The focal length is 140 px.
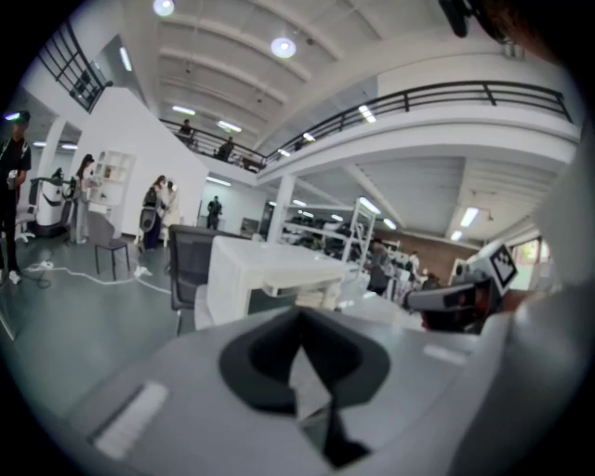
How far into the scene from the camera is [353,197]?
4.482m

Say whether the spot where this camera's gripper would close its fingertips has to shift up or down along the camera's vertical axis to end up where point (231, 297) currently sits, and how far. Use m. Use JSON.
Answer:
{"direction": "down", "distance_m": 0.071}

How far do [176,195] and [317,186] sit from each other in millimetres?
3954

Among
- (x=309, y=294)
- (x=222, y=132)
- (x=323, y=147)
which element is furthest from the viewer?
(x=222, y=132)

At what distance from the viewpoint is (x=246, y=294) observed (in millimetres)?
254

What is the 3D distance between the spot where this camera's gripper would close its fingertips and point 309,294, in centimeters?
40.0

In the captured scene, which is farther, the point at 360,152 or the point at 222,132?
the point at 222,132

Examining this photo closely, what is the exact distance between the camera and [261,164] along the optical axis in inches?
200.58

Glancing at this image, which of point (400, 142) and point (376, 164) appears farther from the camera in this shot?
point (376, 164)

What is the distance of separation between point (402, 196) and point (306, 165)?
263.8 centimetres

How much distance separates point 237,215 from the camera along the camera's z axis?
572.0 cm

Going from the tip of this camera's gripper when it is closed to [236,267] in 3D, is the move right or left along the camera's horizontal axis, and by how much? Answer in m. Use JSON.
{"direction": "left", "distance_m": 0.128}

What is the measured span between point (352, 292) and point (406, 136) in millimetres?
1865

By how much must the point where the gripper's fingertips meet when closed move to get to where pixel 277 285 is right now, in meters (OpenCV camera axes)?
(-0.049, 0.036, 0.145)

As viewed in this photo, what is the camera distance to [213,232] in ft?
2.193

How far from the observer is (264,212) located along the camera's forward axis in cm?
642.9

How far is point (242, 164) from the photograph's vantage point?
191.65 inches

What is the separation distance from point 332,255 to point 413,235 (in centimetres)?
522.0

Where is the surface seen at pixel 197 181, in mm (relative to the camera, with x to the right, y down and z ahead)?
(-2455, -1383, 2813)

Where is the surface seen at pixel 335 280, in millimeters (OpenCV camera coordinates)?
(105, 121, 390)

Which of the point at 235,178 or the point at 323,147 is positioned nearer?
the point at 323,147

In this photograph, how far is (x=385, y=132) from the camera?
141.1cm

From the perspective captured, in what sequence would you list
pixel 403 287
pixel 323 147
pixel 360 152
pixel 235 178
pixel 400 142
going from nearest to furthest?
pixel 400 142
pixel 360 152
pixel 323 147
pixel 403 287
pixel 235 178

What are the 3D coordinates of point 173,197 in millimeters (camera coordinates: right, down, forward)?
(-2857, -940, 2481)

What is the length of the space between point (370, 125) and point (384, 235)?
18.684 feet

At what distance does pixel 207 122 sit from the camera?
16.576ft

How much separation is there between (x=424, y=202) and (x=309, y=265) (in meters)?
4.235
